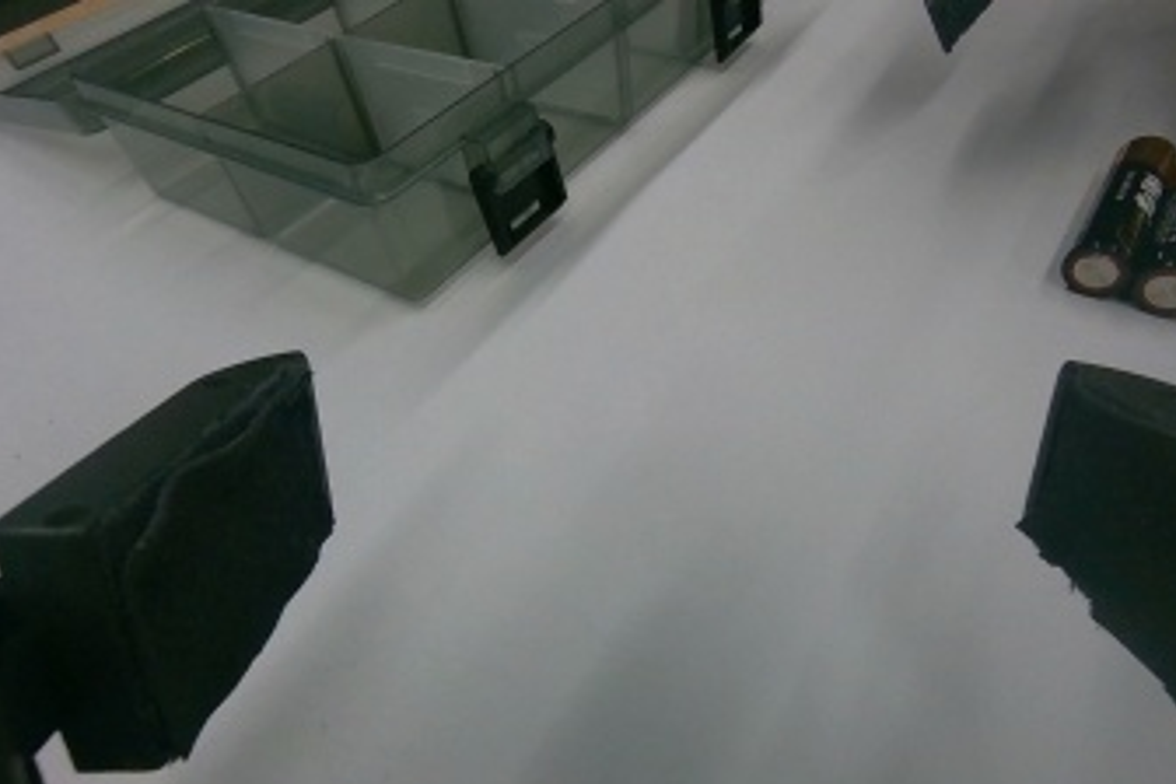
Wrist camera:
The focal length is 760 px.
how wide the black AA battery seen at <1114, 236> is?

Around 12 millimeters, I'd say.

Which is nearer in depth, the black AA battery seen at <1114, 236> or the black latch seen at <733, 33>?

Pretty sure it's the black AA battery.

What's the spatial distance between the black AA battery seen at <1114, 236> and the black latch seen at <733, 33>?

They're about 146 millimeters apart.

